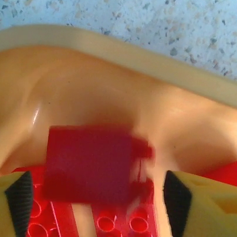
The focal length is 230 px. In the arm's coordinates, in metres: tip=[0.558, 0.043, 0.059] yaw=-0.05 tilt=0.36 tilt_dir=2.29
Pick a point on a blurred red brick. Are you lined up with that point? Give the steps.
Blurred red brick: pixel (90, 163)
Spot straight below the gripper: (104, 169)
Offset right in the image ≈ -0.007 m
Offset up in the image ≈ 0.003 m
Image right, in the arm's axes = (cos(yaw), sin(yaw)) = (cos(-0.05), sin(-0.05)) = (0.999, -0.050)
Image up, in the arm's axes = (-sin(yaw), cos(yaw)) = (0.050, 0.999)
Move = offset right · image right + offset up · image up = -0.007 · (0.999, -0.050) + 0.003 · (0.050, 0.999) = (-0.007, 0.003) m
New position = tip + move = (0.558, 0.043) + (-0.007, 0.003) = (0.551, 0.046) m
Length of the move = √((-0.007)² + 0.003²) = 0.008 m
Lined up (within 0.02 m)? 0.008 < 0.02, so yes
